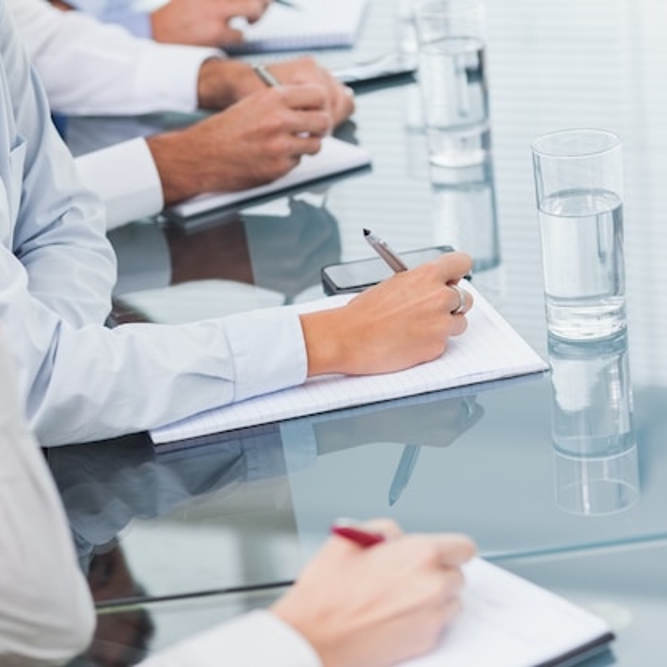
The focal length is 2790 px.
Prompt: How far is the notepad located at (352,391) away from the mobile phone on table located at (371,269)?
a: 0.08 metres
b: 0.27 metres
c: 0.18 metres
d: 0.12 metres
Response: c

